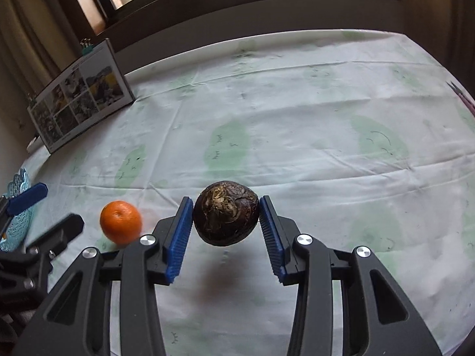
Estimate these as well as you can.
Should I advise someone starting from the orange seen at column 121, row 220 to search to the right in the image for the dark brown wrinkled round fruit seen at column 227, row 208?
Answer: Yes.
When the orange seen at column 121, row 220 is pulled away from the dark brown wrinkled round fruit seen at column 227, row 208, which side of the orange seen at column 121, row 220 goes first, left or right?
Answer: Left.
